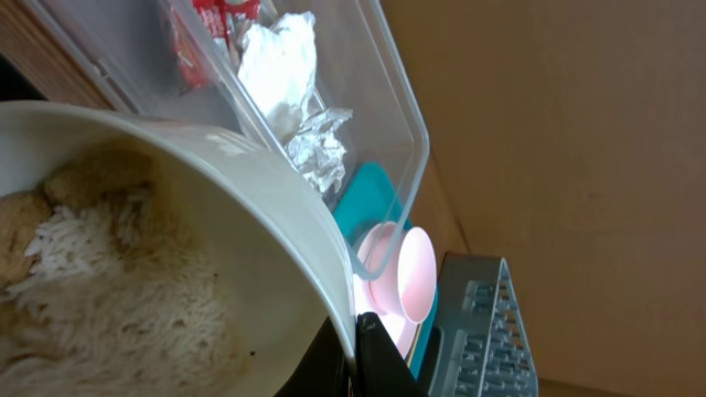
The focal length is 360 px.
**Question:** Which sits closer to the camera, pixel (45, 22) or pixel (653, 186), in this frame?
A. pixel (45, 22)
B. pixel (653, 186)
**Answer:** A

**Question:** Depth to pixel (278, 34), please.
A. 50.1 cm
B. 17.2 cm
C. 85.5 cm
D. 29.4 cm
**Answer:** D

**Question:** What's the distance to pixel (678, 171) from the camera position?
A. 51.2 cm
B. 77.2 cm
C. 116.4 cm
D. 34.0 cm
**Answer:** A

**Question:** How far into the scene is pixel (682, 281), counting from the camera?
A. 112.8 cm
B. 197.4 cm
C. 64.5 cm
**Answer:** C

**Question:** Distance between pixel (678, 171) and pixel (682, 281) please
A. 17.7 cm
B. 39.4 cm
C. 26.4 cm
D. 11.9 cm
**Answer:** C

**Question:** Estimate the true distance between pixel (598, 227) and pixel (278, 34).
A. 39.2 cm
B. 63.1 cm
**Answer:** B

